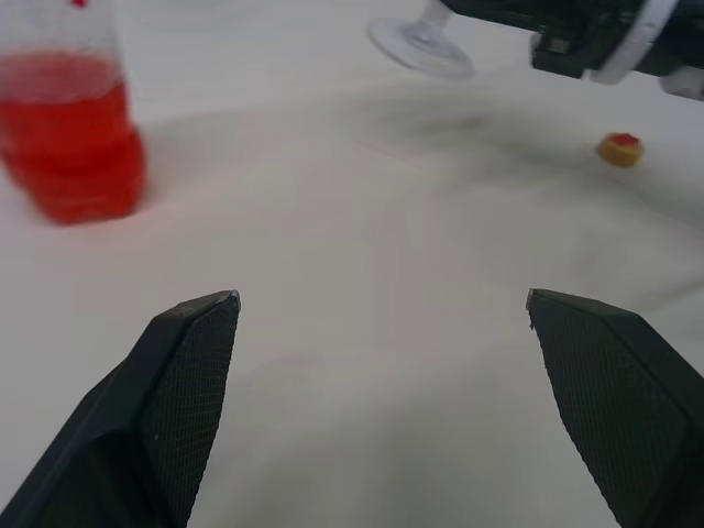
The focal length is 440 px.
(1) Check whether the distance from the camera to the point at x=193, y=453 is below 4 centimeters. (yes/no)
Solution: no
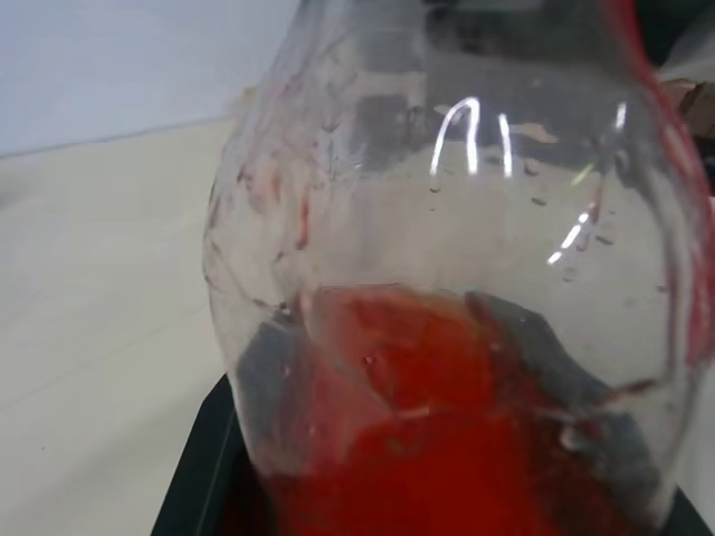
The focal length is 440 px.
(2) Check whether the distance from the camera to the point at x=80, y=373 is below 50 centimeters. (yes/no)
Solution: yes
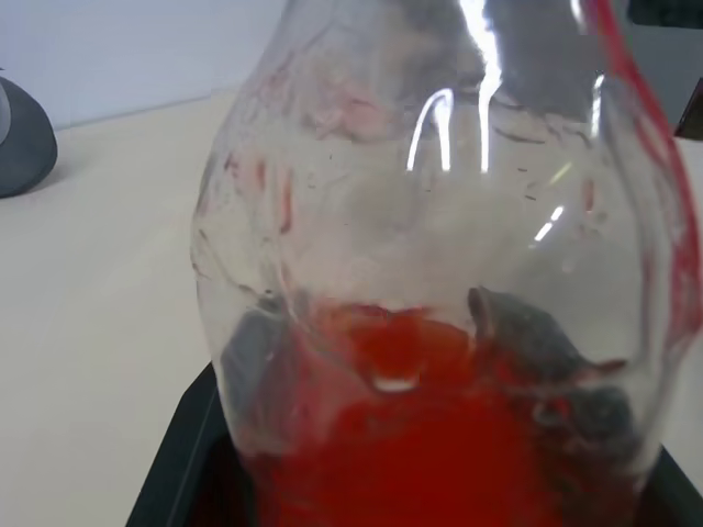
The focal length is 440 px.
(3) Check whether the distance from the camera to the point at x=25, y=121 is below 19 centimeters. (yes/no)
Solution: no
